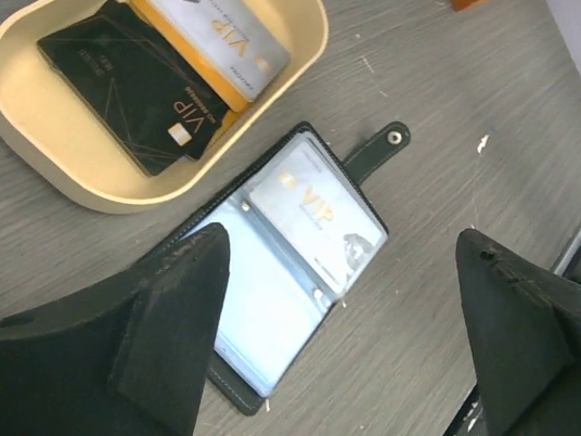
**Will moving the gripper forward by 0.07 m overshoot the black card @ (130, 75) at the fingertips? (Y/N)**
N.

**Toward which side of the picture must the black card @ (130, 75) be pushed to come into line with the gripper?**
Right.

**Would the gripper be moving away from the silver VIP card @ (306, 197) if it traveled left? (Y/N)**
N.

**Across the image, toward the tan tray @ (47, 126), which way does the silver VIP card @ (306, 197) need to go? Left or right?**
Left.

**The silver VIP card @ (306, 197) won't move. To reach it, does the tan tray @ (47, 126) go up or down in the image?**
Down.

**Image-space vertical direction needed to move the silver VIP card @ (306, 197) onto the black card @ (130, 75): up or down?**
Up.

